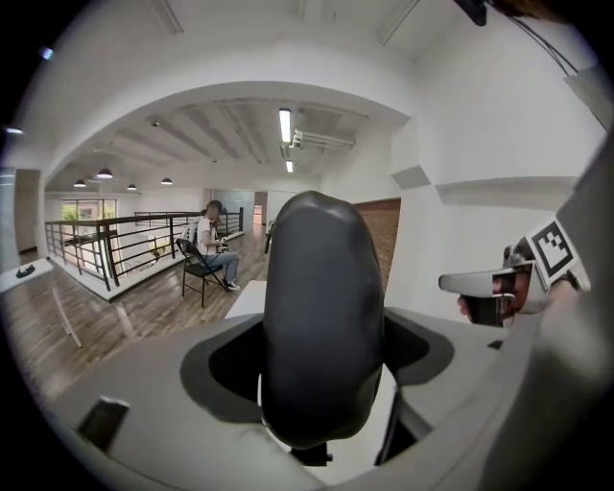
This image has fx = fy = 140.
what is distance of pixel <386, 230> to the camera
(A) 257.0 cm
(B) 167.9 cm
(B) 167.9 cm
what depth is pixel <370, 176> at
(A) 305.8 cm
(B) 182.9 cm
(B) 182.9 cm
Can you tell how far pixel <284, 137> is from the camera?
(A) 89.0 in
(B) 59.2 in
(A) 89.0 in
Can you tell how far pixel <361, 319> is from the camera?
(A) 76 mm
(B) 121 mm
(A) 76 mm
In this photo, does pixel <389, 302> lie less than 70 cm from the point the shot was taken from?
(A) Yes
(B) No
(B) No
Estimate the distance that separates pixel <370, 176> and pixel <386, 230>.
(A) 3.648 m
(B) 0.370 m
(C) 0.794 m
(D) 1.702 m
(C) 0.794 m
